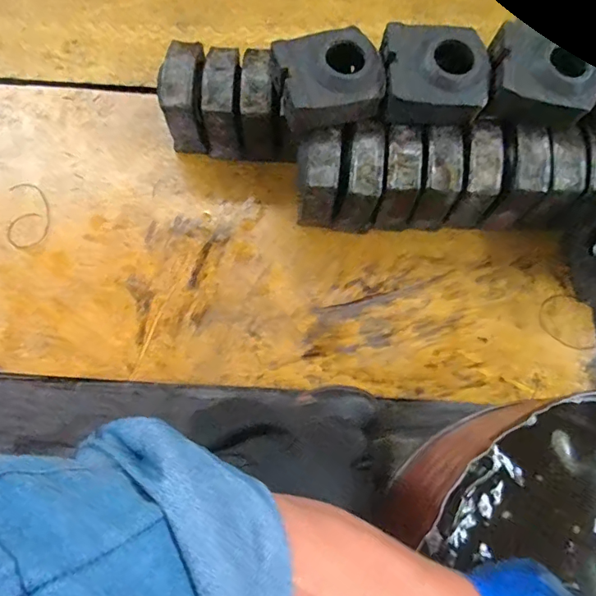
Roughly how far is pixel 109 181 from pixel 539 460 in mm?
966

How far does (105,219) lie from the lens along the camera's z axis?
40.40 inches

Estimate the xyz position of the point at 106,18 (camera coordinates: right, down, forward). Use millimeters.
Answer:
(-492, -717, 1207)

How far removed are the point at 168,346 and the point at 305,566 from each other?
71.6 centimetres

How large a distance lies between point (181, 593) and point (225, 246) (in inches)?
33.49

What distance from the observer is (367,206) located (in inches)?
36.37

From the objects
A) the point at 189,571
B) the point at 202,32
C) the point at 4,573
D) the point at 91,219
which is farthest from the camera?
the point at 202,32

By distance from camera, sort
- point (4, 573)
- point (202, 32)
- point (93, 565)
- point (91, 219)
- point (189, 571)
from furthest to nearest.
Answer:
point (202, 32)
point (91, 219)
point (189, 571)
point (93, 565)
point (4, 573)

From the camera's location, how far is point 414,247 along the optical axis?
39.41 inches

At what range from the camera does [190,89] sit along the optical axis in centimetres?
91.0

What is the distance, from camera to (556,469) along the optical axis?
54.3 cm

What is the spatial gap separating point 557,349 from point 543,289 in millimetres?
128

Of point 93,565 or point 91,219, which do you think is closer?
point 93,565

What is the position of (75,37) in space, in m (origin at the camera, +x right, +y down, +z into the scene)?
(-0.554, -0.648, 1.169)

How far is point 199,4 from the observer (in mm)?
1221

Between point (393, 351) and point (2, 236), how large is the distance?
33.61 inches

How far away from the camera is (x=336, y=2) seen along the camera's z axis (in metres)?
1.24

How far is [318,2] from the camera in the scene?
4.054 feet

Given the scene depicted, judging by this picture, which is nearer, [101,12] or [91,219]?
[91,219]

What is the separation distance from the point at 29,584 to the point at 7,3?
1.56 metres

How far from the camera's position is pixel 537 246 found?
1.00 meters

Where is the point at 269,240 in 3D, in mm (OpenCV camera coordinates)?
(-61, -122, 1006)
